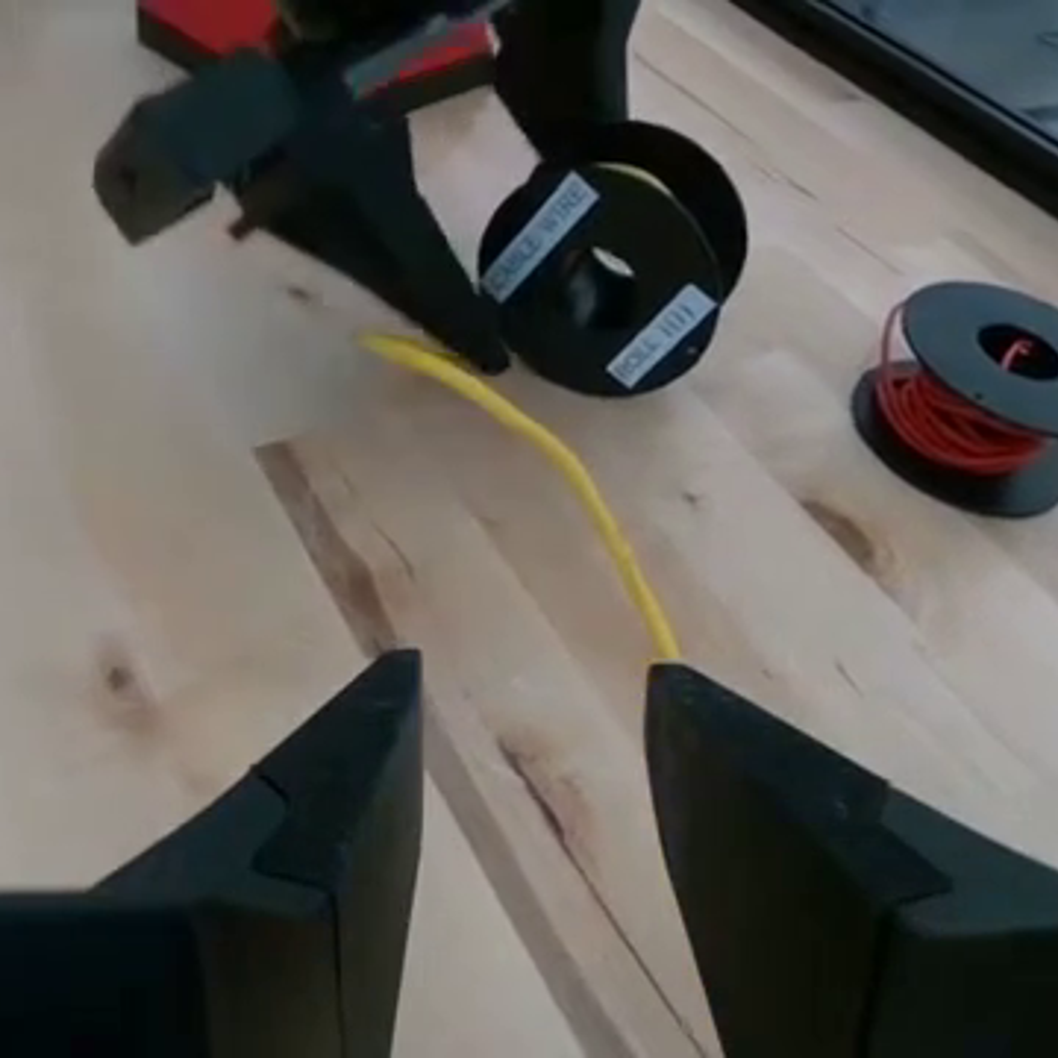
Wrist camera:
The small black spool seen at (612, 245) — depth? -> 9.7 inches
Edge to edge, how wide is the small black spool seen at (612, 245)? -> 3.0 inches
